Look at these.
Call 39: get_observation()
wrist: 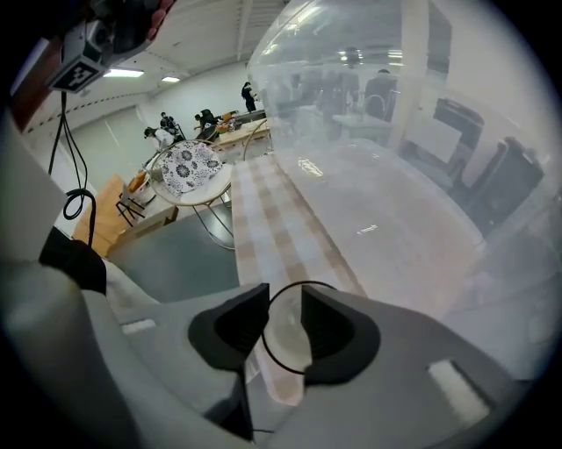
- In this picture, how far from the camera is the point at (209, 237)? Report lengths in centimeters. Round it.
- about 112 cm
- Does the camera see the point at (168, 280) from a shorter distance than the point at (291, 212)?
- no
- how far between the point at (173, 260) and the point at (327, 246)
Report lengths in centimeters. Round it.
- about 140 cm
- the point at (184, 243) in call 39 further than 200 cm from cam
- no
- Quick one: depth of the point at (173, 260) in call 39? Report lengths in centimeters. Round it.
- about 101 cm
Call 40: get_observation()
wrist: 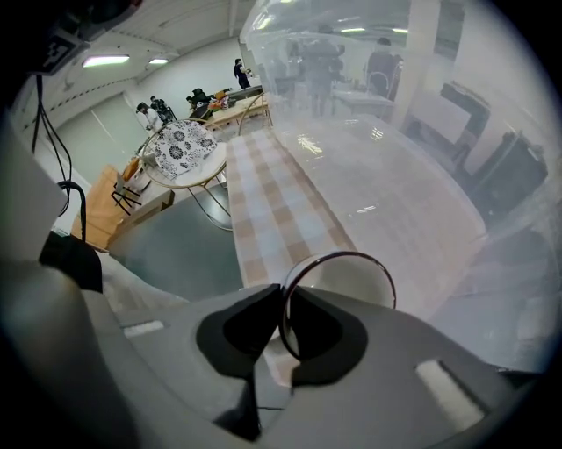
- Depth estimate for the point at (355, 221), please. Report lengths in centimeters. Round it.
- about 21 cm
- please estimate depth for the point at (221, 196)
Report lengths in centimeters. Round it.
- about 124 cm
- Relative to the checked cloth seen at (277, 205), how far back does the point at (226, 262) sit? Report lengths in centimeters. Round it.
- about 68 cm
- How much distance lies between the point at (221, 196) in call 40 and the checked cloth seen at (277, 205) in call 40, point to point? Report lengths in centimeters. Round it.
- about 118 cm
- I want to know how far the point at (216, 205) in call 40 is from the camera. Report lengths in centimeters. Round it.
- about 118 cm
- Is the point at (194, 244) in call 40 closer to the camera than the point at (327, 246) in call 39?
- no
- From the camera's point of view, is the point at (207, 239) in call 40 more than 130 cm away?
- no
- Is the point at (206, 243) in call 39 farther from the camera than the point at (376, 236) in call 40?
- yes
